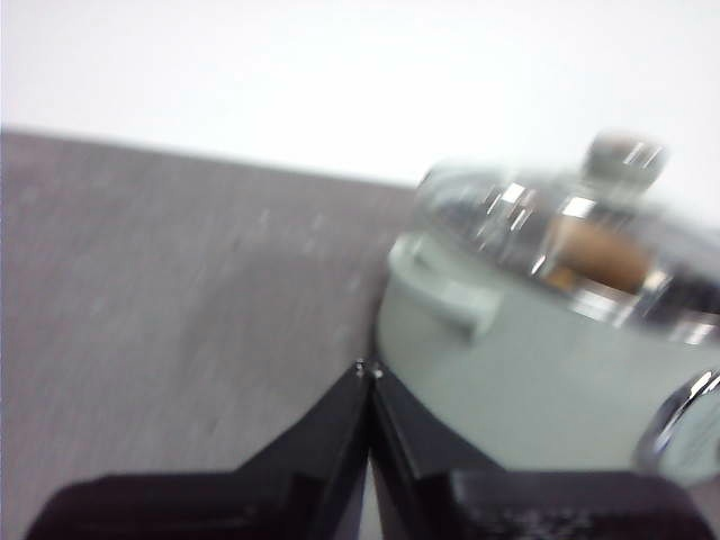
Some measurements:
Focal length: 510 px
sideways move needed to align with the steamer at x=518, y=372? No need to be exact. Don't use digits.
right three inches

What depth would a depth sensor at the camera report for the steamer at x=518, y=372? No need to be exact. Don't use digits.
eleven inches

